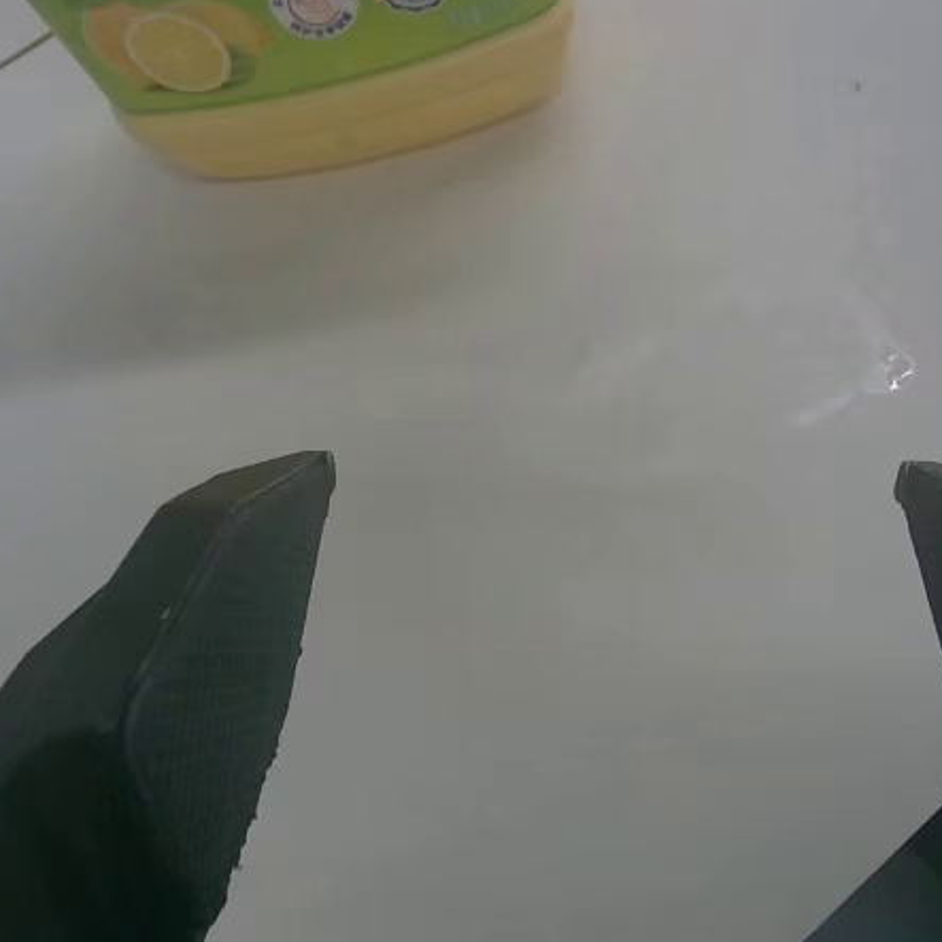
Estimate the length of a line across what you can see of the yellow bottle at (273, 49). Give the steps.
Real size ≈ 13.9 cm
Edge pixels: (69, 49), (564, 49)
Size in pixels = 564 − 69 = 495 px
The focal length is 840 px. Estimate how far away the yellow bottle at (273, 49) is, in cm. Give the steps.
Depth = focal length × real size ÷ size in pixels = 840 × 13.9 ÷ 495 = 23.6 cm
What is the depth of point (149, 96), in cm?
23.9
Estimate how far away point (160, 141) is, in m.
0.257
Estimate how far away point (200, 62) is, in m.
0.227
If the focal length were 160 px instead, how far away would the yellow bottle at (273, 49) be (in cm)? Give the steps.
Depth = focal length × real size ÷ size in pixels = 160 × 13.9 ÷ 495 = 4.5 cm
